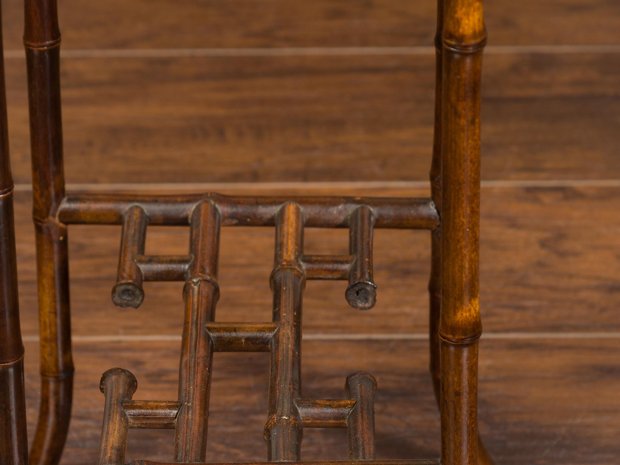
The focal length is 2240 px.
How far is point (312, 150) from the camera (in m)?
2.325
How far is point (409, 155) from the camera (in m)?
2.320
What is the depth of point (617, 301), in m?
2.124
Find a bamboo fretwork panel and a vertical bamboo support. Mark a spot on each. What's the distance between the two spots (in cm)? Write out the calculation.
Bamboo fretwork panel: pixel (242, 339), depth ≈ 165.6 cm
Vertical bamboo support: pixel (196, 335), depth ≈ 165.0 cm
Difference across the image ≈ 3.4 cm
Depth difference = 165.6 - 165.0 = 0.6 cm
Straight-line distance = sqrt(difference across the image^2 + depth difference^2) = sqrt(3.4^2 + 0.6^2) = 3.5 cm
